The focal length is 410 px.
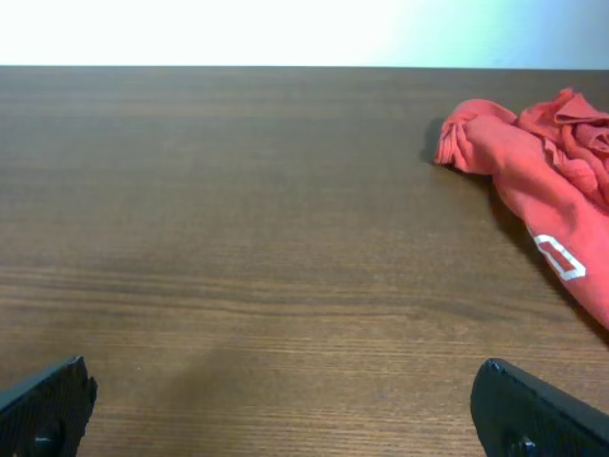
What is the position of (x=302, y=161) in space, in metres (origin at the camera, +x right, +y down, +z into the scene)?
(-0.003, -0.066, 0.407)

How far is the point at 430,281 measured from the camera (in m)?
0.301

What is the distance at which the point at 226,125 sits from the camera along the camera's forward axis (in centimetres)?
45.5

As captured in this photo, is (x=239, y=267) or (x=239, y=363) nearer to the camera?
(x=239, y=363)

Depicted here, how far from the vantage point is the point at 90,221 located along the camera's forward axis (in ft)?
1.090

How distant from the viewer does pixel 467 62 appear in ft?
1.930

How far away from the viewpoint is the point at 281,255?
0.313 m

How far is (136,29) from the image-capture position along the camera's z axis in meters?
0.538

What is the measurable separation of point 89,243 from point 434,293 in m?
0.263

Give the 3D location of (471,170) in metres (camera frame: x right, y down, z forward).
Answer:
(0.154, -0.054, 0.390)

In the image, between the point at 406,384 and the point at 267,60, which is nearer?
the point at 406,384

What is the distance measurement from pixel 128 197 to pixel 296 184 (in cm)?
15.0

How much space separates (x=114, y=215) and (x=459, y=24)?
0.496m

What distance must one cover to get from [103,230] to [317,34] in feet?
1.291

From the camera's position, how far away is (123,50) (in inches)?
21.86

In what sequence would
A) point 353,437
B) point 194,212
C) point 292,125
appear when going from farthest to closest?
point 292,125
point 194,212
point 353,437

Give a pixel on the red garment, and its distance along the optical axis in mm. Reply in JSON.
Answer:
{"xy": [590, 241], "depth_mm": 291}

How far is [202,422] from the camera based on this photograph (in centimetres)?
22.1
